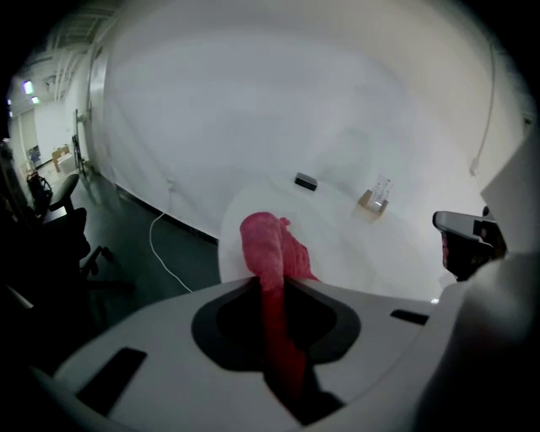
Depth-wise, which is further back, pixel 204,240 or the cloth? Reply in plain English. Of pixel 204,240 and the cloth, the camera is farther from pixel 204,240.
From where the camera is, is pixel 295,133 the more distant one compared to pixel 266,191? Yes.
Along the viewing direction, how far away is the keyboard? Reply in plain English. No keyboard in view, so I can't say.
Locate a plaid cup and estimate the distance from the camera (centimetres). I can't find the plaid cup in this picture.
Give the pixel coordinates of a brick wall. This photo doesn't show any brick wall.
